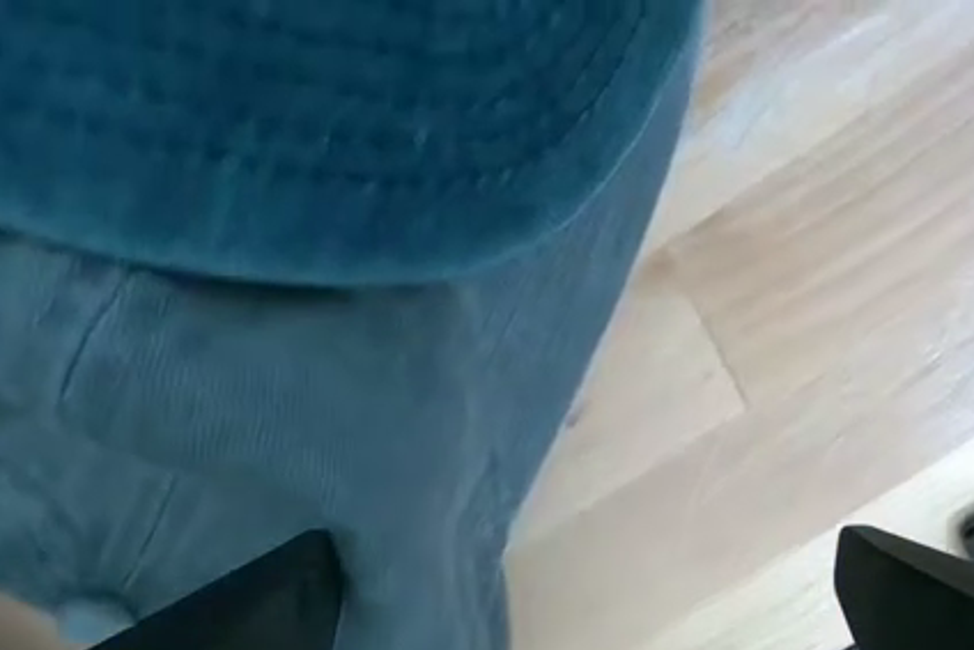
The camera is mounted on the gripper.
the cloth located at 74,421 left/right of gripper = left
